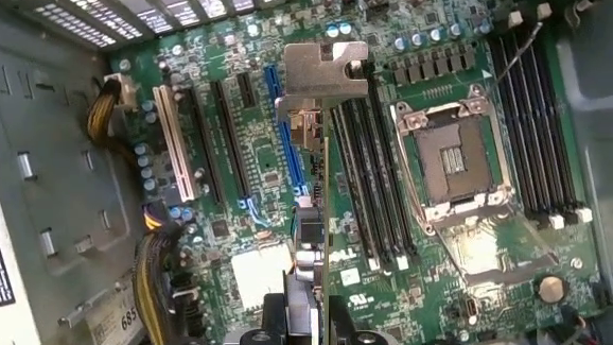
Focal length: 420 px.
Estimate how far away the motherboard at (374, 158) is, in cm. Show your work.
Real span ≈ 31.2 cm
Edge pixels: (150, 214), (567, 111)
Apparent span = √((567 − 150)² + (214 − 111)²) = 430 px
Depth = focal length × real span / apparent span = 420 × 31.2 / 430 = 30.5 cm
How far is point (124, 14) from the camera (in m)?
0.257
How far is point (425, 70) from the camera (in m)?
0.299
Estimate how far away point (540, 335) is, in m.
0.324
